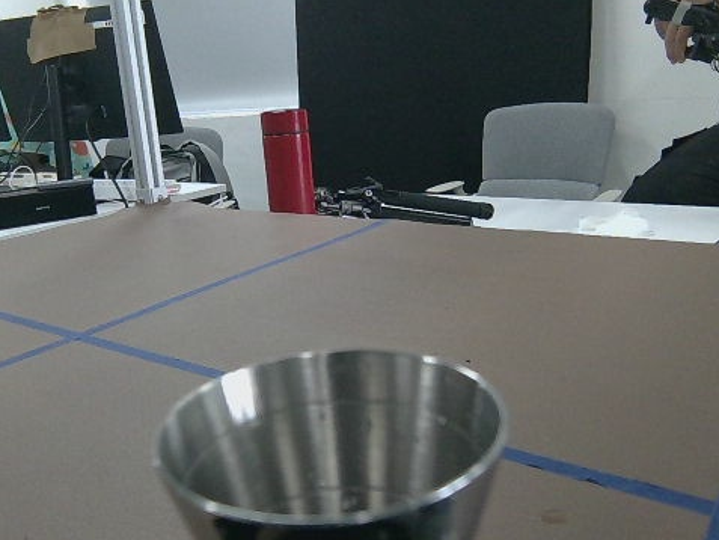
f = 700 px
Operator: Can you tell how far the surface at (189,478) is from the camera? Roughly is fine.
Robot: 100 mm
Operator: Can you tell how far the surface at (348,266) is from the camera? Roughly is fine.
Robot: 623 mm
Operator: Can you tell how far the surface at (653,401) is from the camera? Roughly is fine.
Robot: 343 mm
Operator: Can you tell how far the surface at (311,248) is from the camera? Roughly is fine.
Robot: 694 mm
Operator: Can you tell how far the surface at (666,234) is from the camera? Roughly is fine.
Robot: 1073 mm
Operator: Can you tell how far the surface at (58,92) is from the camera? Roughly is fine.
Robot: 1716 mm
